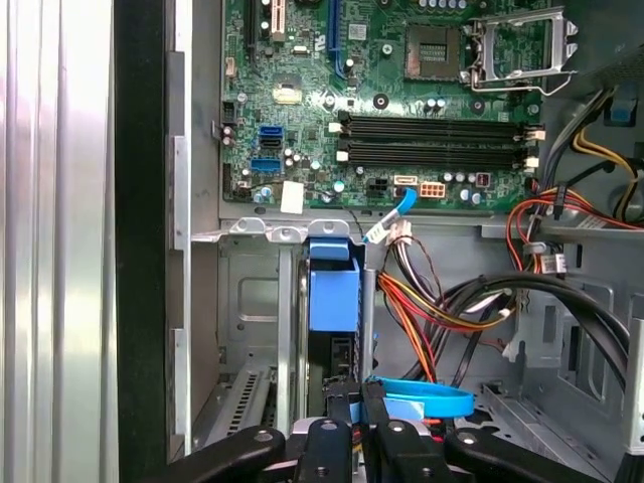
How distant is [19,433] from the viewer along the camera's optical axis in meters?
0.33

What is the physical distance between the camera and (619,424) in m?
0.22

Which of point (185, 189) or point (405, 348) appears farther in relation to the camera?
point (405, 348)

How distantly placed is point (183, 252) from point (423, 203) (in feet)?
0.68

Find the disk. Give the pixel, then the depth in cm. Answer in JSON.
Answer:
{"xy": [333, 293], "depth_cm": 17.2}

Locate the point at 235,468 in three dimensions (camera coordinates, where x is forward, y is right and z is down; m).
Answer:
(0.096, -0.021, 0.054)

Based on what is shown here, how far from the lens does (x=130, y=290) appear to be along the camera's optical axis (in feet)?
0.50

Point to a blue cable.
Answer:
[423,397]

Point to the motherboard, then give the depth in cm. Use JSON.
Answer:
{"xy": [401, 91], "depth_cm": 30.4}

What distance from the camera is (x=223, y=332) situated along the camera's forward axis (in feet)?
1.07

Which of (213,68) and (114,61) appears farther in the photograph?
(213,68)

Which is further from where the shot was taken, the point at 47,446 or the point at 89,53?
the point at 47,446

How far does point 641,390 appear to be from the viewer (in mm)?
172

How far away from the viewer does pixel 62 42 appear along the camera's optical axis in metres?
0.31

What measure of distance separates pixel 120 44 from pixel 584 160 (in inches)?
13.29

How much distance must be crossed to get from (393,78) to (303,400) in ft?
0.80

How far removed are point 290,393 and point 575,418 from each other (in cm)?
20.6

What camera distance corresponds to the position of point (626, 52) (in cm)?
23.7

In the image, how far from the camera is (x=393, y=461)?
9.4 cm

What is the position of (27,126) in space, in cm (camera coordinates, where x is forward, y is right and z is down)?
(31.6, -23.7, -9.7)
